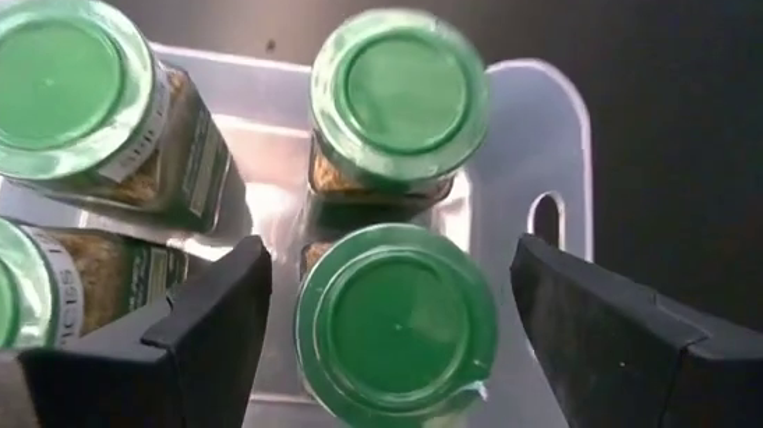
If this photo were flipped upside down, would the green lid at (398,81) appear above the green-lidded spice jar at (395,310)? Format: JSON
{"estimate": "no"}
If the image is covered over from the bottom upward, is the green lid hidden before the green-lidded spice jar? Format: JSON
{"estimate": "no"}
